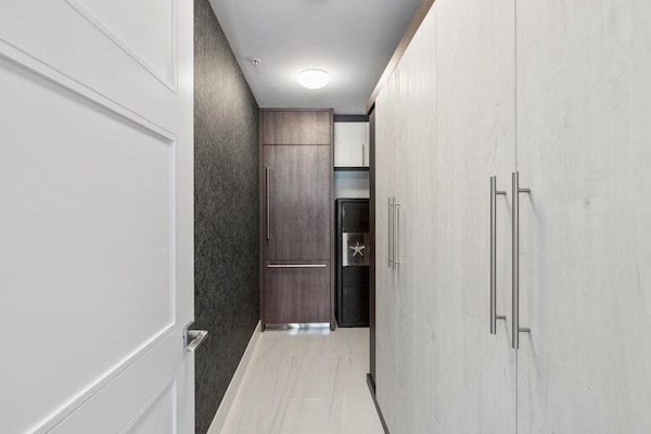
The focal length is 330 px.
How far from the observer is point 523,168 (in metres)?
0.72

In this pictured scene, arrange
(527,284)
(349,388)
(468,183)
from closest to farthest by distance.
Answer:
(527,284)
(468,183)
(349,388)

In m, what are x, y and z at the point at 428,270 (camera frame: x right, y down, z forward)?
(0.39, 0.21, 1.29)

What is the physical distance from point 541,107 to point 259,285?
3372mm

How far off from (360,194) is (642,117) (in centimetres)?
383

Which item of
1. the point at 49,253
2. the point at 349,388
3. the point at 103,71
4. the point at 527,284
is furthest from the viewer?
the point at 349,388

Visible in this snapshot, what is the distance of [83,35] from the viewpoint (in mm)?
524

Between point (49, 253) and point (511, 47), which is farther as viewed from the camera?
point (511, 47)

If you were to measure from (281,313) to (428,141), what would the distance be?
9.75 ft

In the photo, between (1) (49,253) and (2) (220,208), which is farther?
(2) (220,208)

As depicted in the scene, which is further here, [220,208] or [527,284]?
[220,208]

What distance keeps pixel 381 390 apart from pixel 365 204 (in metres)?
2.11

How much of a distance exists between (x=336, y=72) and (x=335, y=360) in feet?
8.32

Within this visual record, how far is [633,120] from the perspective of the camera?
1.61 ft

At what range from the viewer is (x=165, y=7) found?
86cm

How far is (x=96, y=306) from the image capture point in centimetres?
57

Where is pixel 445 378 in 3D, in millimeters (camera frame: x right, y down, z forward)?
(399, 538, 1119)

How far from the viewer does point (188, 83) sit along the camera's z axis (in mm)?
1018

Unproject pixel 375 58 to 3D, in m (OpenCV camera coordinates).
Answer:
(0.39, -1.24, 2.61)

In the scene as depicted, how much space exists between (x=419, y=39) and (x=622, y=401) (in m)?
1.34

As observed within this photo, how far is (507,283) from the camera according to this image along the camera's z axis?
0.79m

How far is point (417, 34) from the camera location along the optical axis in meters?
1.42

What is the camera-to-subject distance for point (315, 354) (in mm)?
3121
